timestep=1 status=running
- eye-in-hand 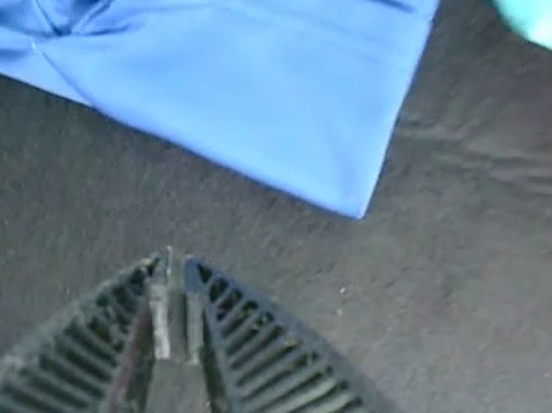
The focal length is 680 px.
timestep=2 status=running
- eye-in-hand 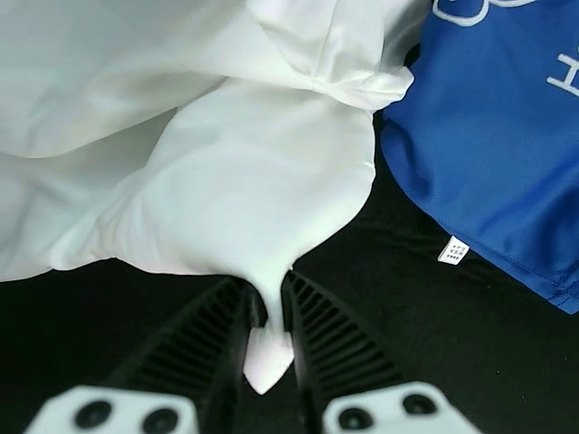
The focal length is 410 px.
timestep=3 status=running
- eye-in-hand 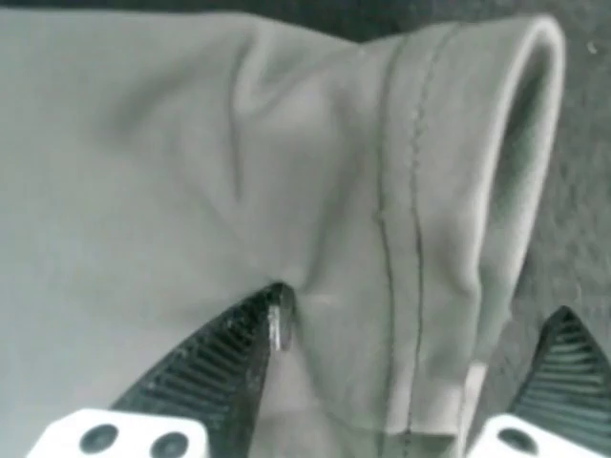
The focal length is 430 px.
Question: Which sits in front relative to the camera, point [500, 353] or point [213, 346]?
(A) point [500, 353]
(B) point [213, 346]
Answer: (B)

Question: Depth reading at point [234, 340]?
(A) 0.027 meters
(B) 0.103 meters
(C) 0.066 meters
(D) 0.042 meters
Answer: (B)

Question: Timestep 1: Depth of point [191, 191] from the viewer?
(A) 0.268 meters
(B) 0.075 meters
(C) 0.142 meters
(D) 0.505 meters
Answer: (A)

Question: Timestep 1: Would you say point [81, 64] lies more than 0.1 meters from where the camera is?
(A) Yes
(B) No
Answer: (A)

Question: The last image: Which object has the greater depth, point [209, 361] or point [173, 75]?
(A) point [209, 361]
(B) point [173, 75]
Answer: (B)

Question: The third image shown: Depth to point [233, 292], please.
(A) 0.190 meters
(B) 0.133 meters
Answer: (B)

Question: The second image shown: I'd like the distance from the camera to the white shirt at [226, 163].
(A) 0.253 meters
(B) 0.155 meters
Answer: (B)

